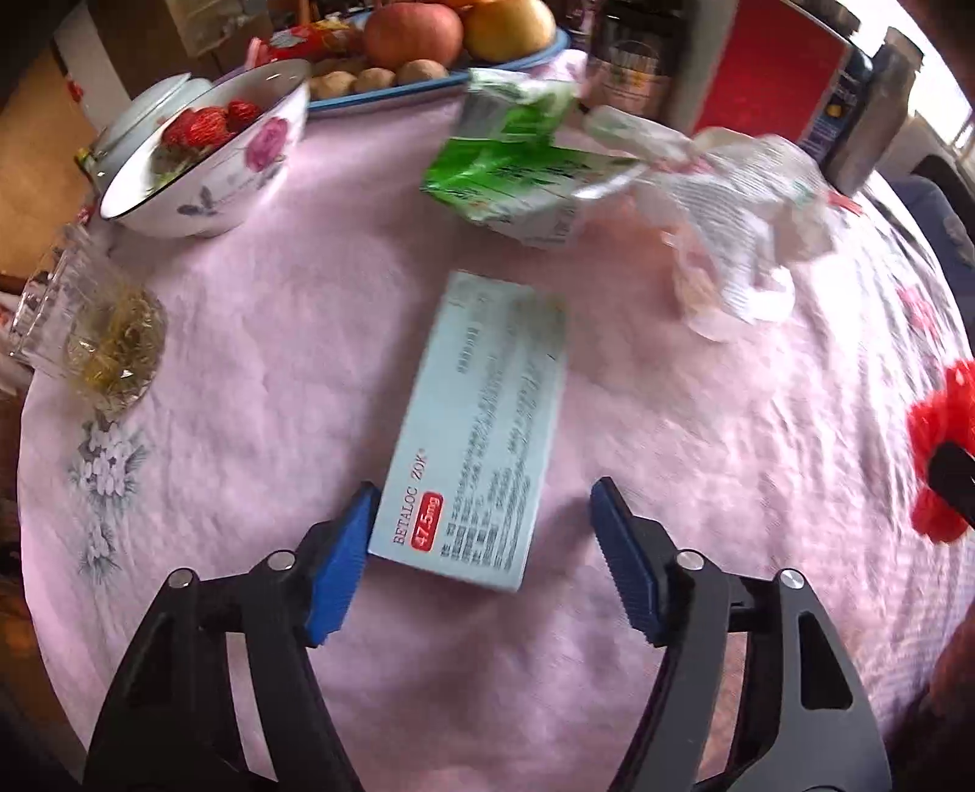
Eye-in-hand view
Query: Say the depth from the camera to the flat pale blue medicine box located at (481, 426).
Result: 11.4 cm
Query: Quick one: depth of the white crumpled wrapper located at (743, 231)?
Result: 9.4 cm
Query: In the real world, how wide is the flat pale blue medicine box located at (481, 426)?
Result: 4.6 cm
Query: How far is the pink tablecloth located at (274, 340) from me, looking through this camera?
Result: 13.9 cm
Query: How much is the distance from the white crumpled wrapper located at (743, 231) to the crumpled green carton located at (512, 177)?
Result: 10.1 cm
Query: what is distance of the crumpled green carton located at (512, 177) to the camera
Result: 14.9 cm
